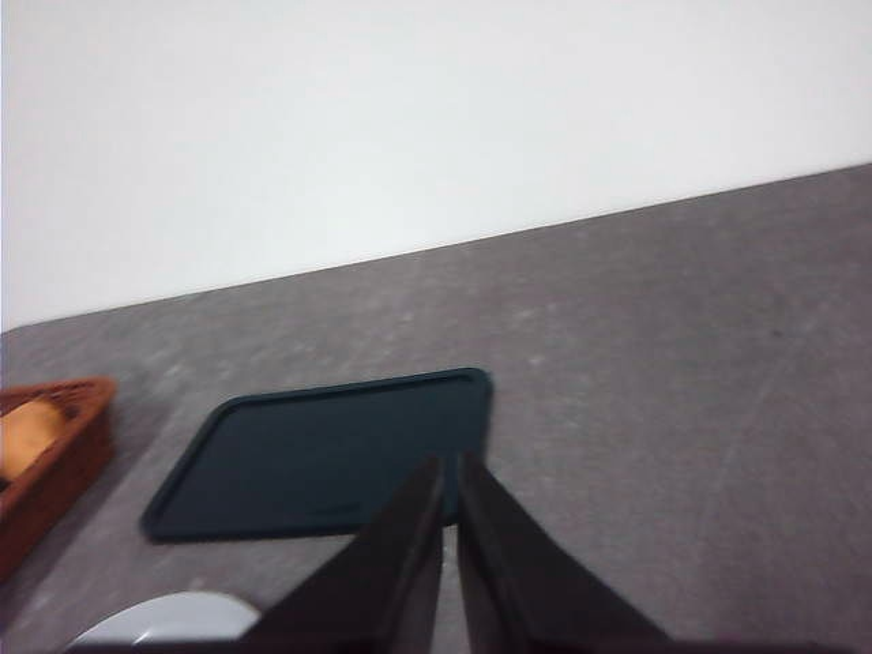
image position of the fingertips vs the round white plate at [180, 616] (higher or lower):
higher
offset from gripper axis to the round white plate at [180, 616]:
left by 165 mm; down by 235 mm
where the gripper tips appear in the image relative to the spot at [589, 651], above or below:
above
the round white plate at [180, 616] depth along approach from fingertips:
187 mm
